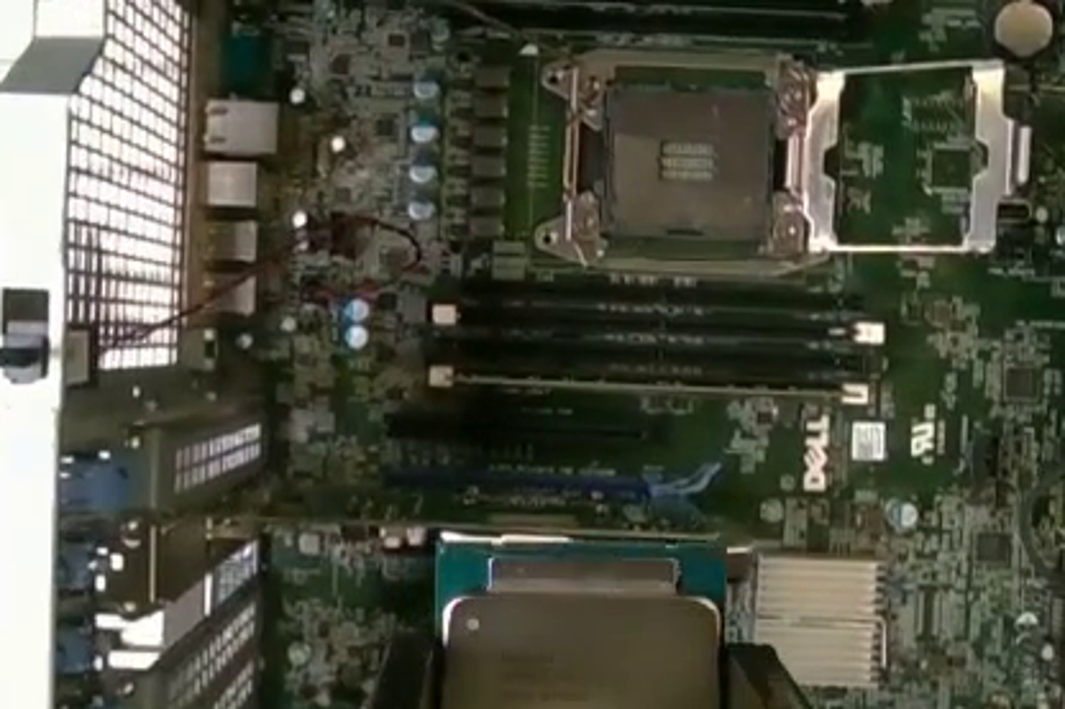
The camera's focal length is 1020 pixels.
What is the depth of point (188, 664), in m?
0.278
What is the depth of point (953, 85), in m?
0.351
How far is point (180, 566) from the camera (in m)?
0.271
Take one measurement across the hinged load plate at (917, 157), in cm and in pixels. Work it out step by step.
Real span ~ 7.4 cm
Endpoints: (789, 157), (1030, 157)
Span in pixels = 1030 - 789 = 241 px
